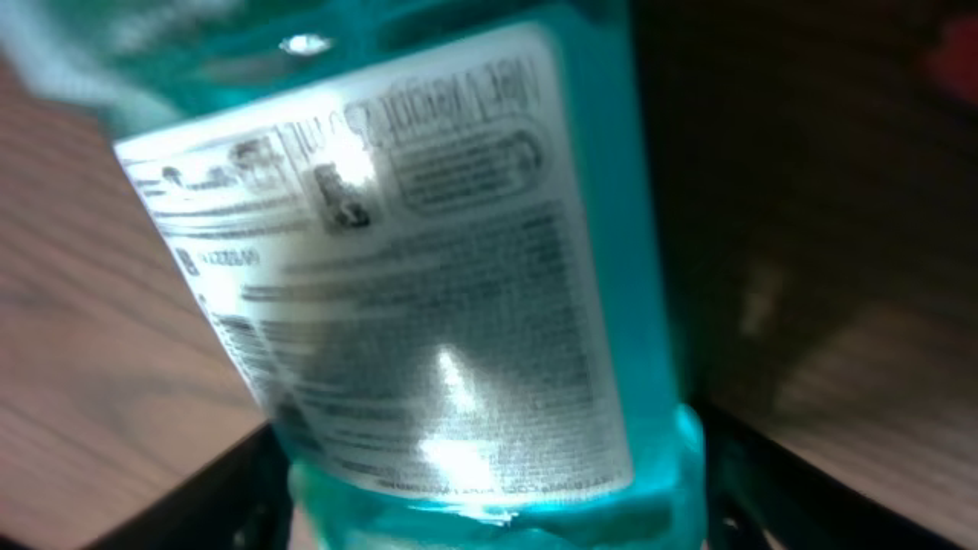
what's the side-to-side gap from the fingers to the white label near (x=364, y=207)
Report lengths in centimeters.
Left by 1.4 centimeters
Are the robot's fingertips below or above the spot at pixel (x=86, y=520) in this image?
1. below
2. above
2
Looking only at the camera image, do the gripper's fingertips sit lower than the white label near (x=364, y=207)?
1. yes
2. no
1
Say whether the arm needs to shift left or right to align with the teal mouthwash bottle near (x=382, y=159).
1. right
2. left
2
